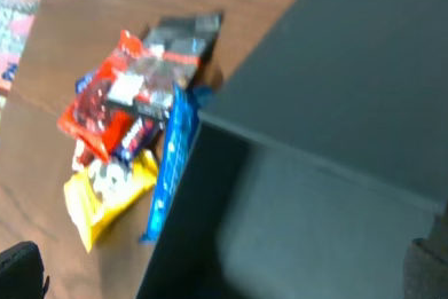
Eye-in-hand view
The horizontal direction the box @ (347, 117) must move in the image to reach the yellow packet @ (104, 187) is left.
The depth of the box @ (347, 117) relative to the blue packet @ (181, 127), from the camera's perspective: closer.
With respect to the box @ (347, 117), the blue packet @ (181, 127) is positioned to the left in the frame.
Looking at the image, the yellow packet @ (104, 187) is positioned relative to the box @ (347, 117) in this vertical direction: down.
